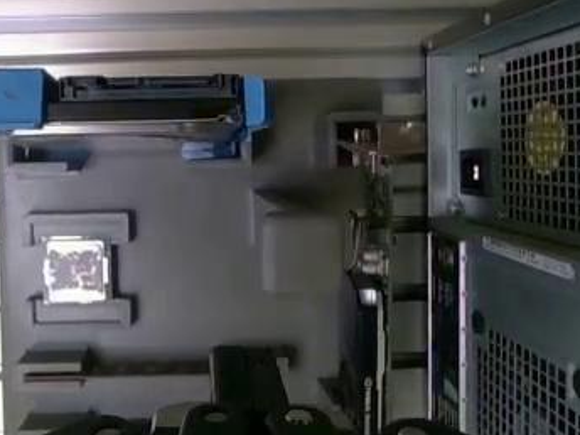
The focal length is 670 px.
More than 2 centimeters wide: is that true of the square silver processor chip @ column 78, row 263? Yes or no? yes
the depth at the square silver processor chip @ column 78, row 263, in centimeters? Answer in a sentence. Relative to the camera, the square silver processor chip @ column 78, row 263 sits at a depth of 35.7 centimeters.
